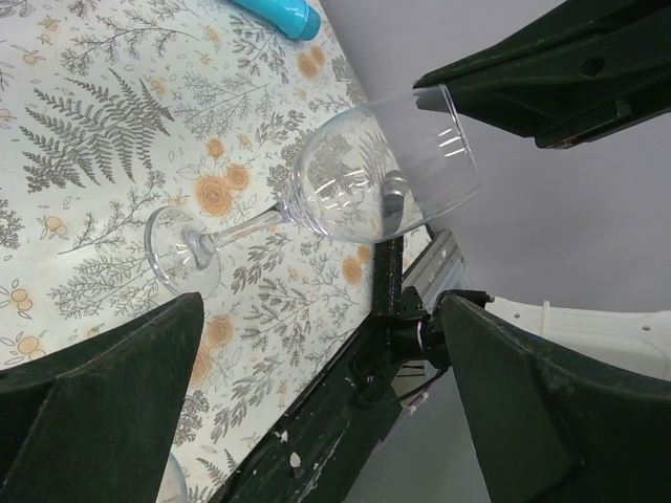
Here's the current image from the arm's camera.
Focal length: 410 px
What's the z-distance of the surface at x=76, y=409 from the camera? about 7.6 cm
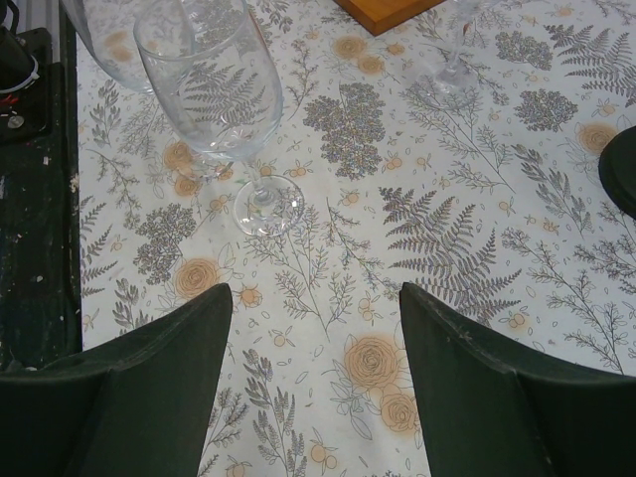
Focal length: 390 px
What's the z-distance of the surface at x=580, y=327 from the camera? about 30.8 cm
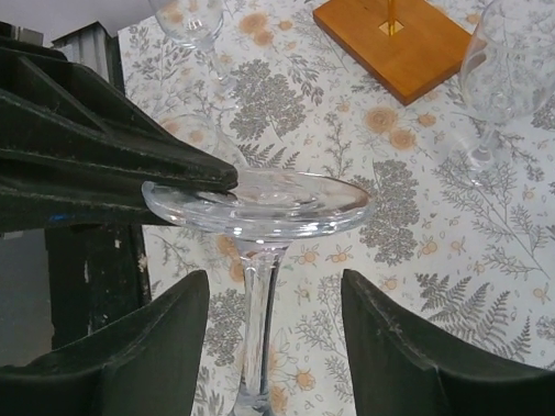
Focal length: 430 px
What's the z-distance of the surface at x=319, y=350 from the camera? about 44.1 cm
